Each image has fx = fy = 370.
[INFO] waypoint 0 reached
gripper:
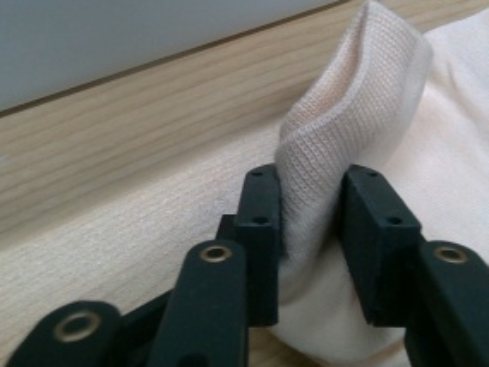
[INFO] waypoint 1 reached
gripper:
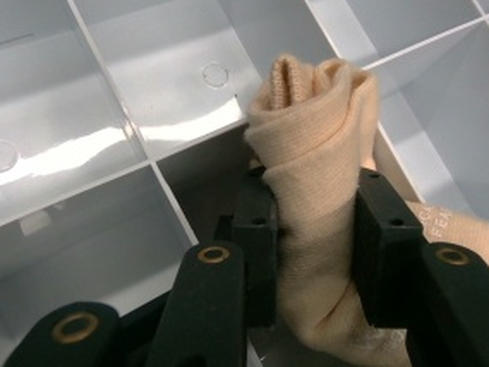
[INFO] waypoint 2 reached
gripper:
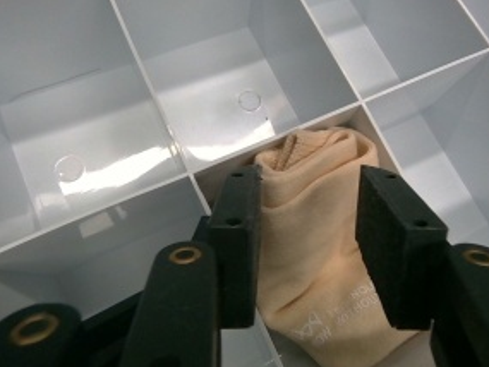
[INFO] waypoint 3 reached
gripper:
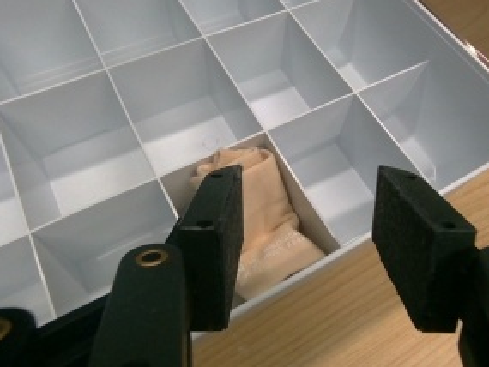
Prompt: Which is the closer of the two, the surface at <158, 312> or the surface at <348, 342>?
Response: the surface at <158, 312>

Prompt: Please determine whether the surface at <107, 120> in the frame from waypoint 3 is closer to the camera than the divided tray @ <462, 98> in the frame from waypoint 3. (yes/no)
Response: no

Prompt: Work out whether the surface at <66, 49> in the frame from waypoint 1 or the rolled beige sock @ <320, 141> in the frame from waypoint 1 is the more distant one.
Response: the surface at <66, 49> in the frame from waypoint 1

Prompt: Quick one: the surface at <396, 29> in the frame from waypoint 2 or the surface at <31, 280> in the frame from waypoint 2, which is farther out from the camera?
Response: the surface at <396, 29> in the frame from waypoint 2

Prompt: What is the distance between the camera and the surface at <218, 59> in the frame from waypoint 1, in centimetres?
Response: 16.0 centimeters

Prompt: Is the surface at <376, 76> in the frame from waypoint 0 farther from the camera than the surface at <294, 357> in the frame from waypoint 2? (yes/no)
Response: no

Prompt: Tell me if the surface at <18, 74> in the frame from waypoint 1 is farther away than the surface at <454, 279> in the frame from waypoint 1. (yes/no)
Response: yes

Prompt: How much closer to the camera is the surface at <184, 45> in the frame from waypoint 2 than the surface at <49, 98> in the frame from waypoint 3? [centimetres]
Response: 3.4 centimeters

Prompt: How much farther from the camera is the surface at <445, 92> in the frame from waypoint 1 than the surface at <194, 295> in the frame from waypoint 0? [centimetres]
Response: 9.1 centimeters

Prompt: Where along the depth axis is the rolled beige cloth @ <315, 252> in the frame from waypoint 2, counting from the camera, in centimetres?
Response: 11.7 centimeters

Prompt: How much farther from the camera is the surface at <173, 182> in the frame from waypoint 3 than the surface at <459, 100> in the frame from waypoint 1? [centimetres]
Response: 5.3 centimeters

